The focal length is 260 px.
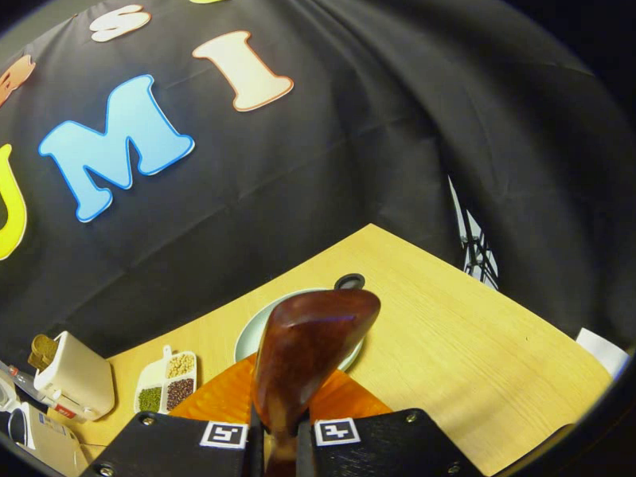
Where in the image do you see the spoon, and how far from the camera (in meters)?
(307, 353), 0.062 meters

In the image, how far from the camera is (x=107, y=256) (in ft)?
1.526

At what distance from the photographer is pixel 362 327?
0.215ft

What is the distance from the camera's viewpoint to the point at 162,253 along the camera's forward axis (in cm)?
52.4

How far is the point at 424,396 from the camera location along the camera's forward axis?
213 millimetres

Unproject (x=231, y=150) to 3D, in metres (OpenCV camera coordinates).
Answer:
(-0.187, -0.227, 0.526)

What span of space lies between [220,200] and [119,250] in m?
0.284

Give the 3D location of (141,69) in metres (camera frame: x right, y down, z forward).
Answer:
(-0.399, -0.482, 0.381)

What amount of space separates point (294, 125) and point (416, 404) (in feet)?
2.050

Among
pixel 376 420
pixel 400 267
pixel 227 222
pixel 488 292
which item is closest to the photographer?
pixel 376 420

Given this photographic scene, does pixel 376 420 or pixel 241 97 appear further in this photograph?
pixel 241 97

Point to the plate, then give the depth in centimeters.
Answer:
(251,337), 37.0 centimeters

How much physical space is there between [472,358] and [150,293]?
26.31 inches

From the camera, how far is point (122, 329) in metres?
0.512

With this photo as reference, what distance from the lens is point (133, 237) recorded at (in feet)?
1.595

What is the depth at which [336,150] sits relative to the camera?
596mm

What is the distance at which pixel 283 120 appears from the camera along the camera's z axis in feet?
1.778

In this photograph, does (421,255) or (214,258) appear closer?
(421,255)

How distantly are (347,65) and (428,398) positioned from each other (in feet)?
2.552
